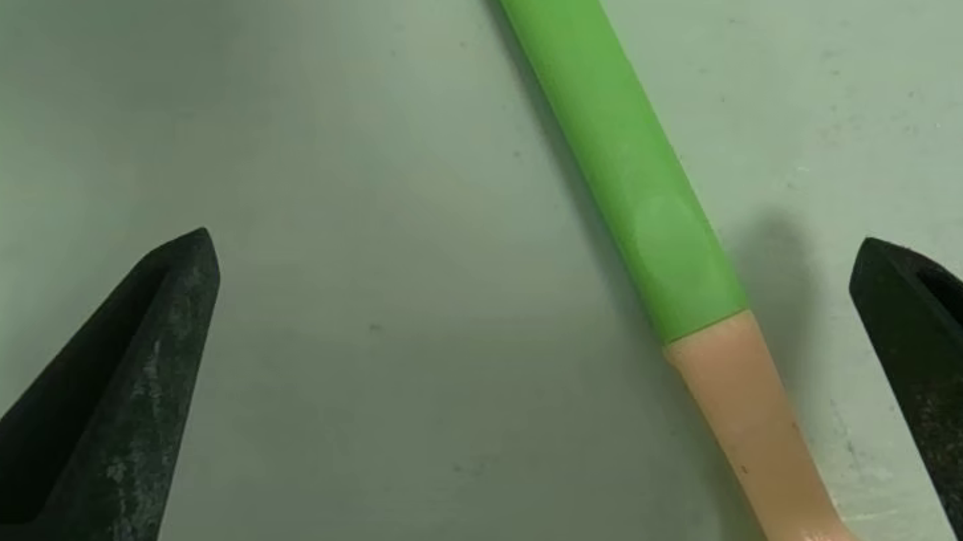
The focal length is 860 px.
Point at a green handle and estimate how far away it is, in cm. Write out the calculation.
Location: (602, 108)
Endpoints: (565, 134), (647, 95)
Span in pixels = √((647 - 565)² + (134 - 95)²) = 91 px
Actual span ≈ 1.4 cm
Distance from the camera = focal length × actual span / span in pixels = 860 × 1.4 / 91 = 13.2 cm
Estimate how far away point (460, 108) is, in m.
0.148
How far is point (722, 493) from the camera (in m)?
0.141
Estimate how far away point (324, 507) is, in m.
0.145
